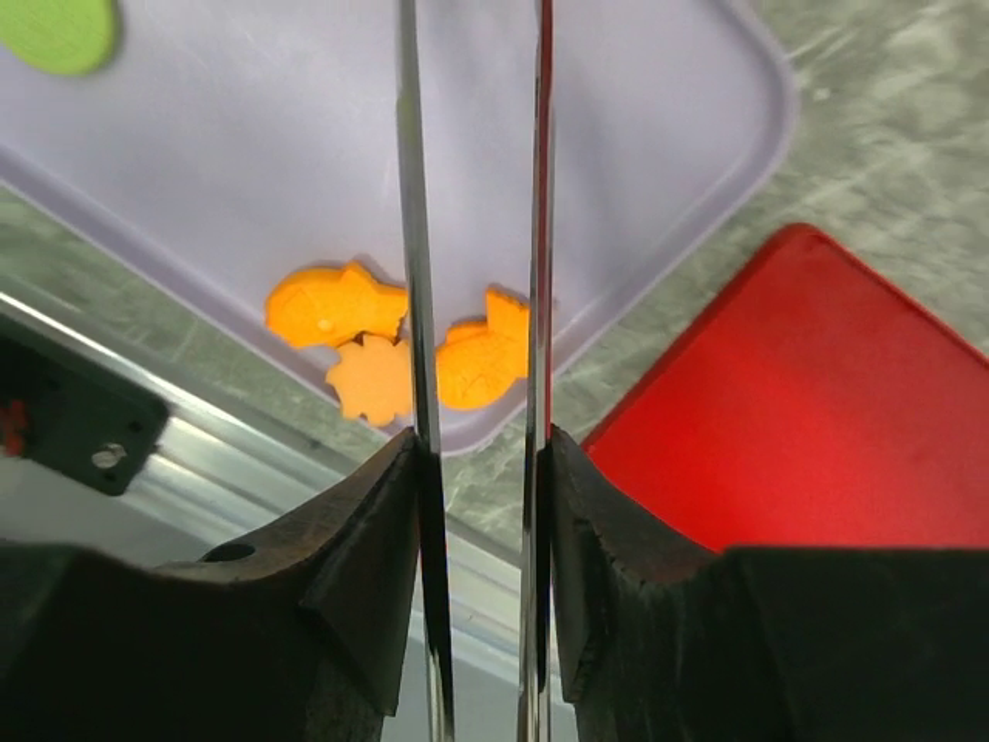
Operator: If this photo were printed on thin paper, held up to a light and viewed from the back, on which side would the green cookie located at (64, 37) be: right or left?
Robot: right
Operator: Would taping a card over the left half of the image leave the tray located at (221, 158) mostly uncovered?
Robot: no
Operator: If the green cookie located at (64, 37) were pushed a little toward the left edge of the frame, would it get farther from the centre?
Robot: yes
